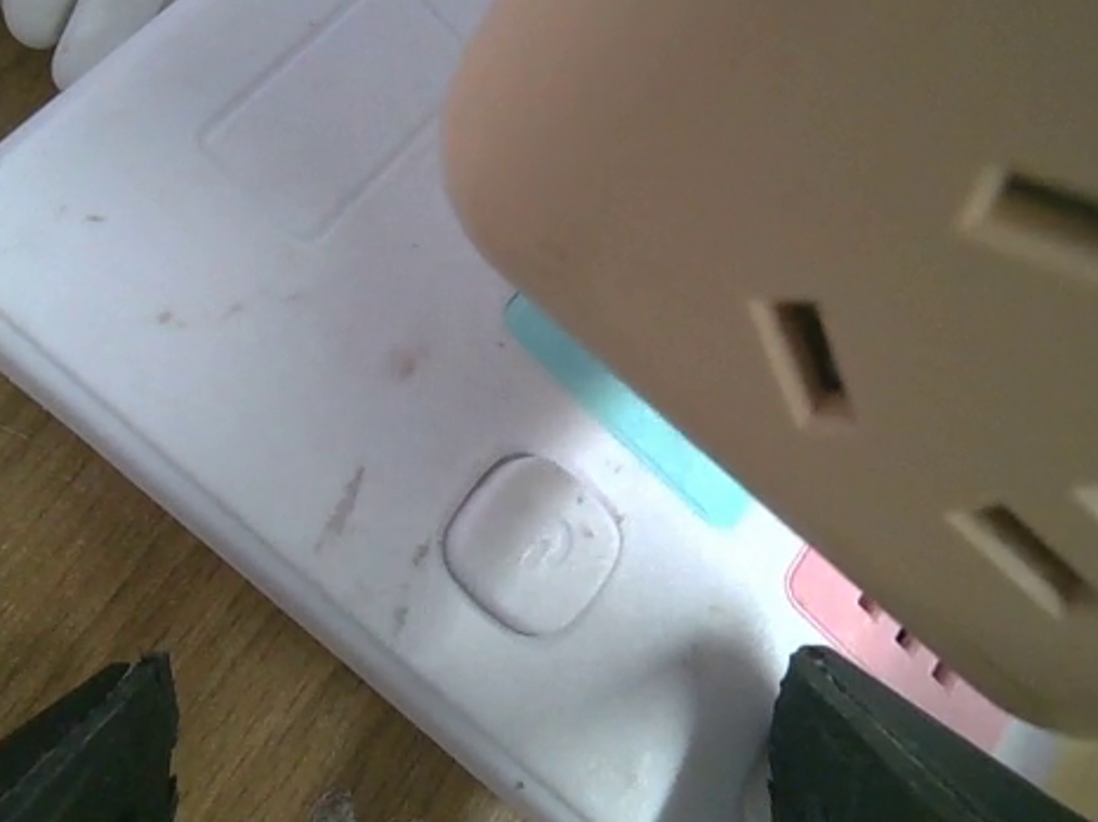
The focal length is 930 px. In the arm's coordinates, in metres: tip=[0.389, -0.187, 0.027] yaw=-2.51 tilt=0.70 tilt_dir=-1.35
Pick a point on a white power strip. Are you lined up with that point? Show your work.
White power strip: pixel (213, 257)
Spot straight below the gripper: (465, 715)
Error right in the picture ≈ -0.028 m
Error up in the picture ≈ 0.043 m
Picture right, in the arm's axes = (cos(yaw), sin(yaw)) = (cos(-2.51), sin(-2.51)) = (-0.807, -0.590)
Picture up, in the arm's axes = (-sin(yaw), cos(yaw)) = (0.590, -0.807)
Move = error right · picture right + error up · picture up = -0.028 · (-0.807, -0.590) + 0.043 · (0.590, -0.807) = (0.048, -0.018) m
Goal = tip + move = (0.389, -0.187) + (0.048, -0.018) = (0.437, -0.205) m
Length of the move = √(0.048² + (-0.018)²) = 0.051 m
Lined up (within 0.02 m)? 0.051 ≥ 0.02, so no
